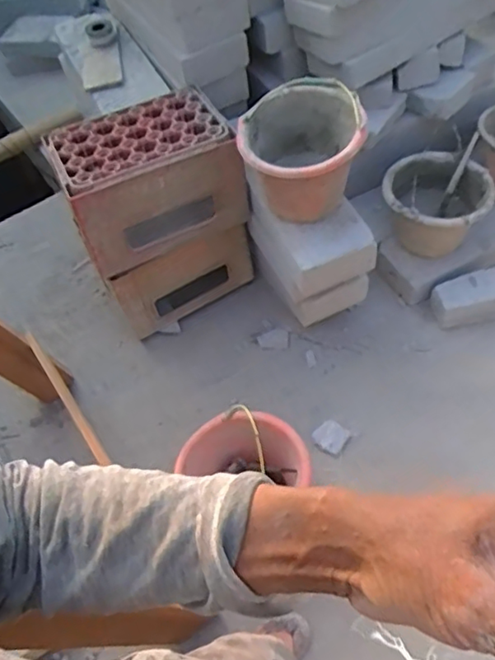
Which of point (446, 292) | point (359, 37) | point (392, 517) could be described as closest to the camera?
point (392, 517)

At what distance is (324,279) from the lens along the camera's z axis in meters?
1.502

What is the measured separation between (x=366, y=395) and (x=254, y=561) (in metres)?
1.415

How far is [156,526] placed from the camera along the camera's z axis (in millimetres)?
330

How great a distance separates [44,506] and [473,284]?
5.218 ft

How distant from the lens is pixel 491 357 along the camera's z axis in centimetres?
163.5

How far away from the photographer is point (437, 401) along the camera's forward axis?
163.7cm

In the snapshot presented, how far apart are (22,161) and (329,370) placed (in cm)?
165.9

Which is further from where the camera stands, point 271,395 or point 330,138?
point 271,395

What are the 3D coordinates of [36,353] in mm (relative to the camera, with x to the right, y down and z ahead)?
(-559, 60, 1598)

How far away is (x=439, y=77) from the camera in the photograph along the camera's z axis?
70.60 inches

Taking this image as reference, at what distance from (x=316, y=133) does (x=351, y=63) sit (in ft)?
0.876

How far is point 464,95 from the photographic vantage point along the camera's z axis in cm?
187.7

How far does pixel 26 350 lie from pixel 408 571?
1.437 meters

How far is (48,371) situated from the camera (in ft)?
5.426

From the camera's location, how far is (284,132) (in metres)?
1.461

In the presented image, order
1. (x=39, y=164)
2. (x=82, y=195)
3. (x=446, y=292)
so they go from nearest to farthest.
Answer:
(x=82, y=195)
(x=446, y=292)
(x=39, y=164)

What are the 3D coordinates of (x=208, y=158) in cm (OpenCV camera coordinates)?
(-9.4, -41.8, 144.0)

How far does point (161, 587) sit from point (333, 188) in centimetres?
116.1

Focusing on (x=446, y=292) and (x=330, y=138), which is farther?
(x=446, y=292)

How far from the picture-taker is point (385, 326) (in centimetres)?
176.5

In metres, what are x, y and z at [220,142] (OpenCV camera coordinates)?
(-0.065, -0.452, 1.427)

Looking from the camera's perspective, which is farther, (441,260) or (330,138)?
(441,260)
